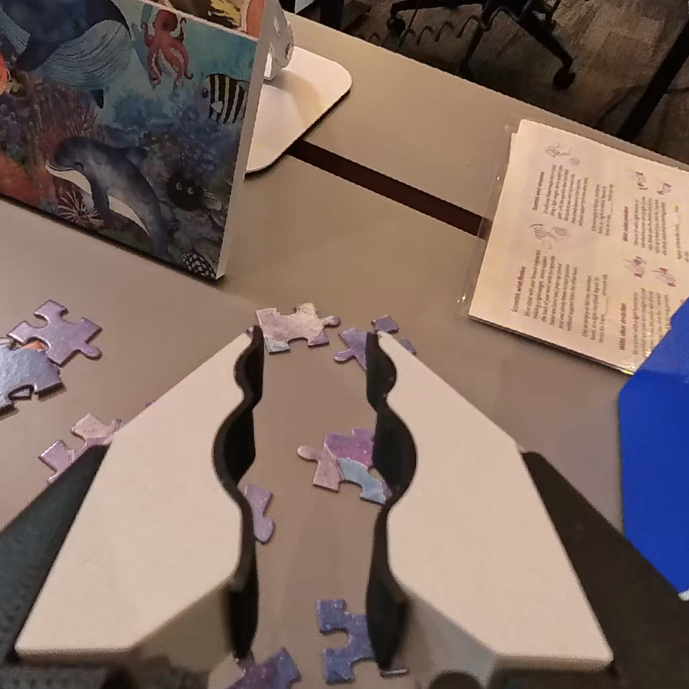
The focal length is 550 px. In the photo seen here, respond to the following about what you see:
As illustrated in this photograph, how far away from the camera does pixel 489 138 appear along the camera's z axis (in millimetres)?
421

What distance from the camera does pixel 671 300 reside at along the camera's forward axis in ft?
1.108

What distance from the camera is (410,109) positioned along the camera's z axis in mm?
428

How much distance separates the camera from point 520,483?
0.087 meters

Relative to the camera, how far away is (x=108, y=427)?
0.228 metres

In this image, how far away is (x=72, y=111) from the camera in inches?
10.60

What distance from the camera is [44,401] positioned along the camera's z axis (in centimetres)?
23.2

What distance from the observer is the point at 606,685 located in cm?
5.9
